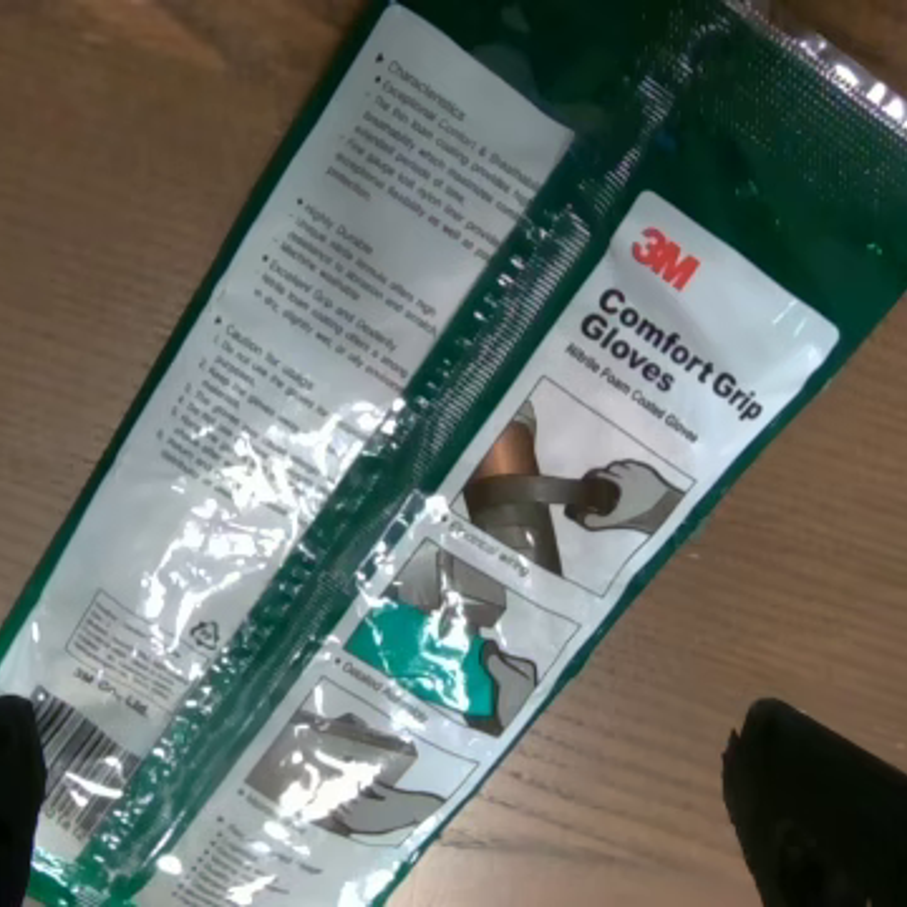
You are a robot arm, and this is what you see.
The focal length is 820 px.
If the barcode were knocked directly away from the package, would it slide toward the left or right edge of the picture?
left

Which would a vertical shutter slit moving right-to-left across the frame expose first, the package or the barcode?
the package

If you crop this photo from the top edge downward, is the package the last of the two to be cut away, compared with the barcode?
no

